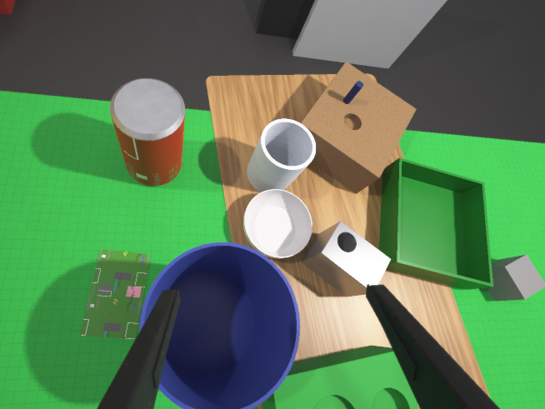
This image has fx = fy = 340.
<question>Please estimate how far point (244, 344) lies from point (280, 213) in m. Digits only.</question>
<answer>0.154</answer>
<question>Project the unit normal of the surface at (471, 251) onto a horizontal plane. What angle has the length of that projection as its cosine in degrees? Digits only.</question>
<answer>0</answer>
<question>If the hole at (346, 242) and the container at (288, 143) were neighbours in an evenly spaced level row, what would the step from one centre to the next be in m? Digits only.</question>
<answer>0.120</answer>
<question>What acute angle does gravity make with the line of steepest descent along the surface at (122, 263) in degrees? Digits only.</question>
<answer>90</answer>
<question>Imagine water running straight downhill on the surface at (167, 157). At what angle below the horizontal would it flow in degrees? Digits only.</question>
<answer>90</answer>
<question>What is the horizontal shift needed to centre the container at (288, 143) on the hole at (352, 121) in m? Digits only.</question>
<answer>0.110</answer>
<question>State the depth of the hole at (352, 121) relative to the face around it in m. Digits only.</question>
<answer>0.010</answer>
